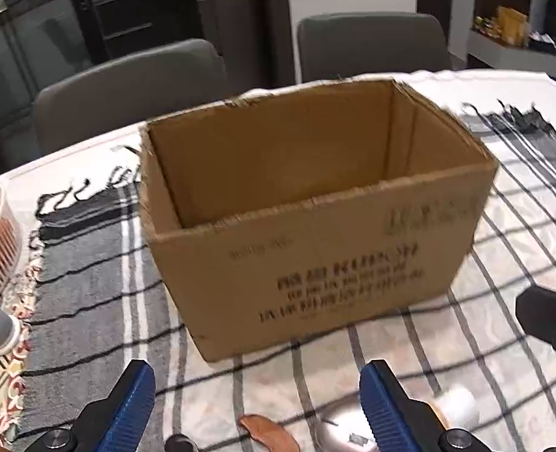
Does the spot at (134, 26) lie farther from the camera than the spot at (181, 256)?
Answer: Yes.
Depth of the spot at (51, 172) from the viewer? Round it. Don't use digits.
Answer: Fifty-four centimetres.
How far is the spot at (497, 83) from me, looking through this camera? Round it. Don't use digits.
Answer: Sixty-eight centimetres.
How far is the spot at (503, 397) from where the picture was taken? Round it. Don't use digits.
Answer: Twenty-four centimetres.
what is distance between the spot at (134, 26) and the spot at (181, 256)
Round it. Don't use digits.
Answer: Three hundred thirty-one centimetres.
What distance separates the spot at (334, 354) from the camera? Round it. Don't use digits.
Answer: Twenty-nine centimetres.
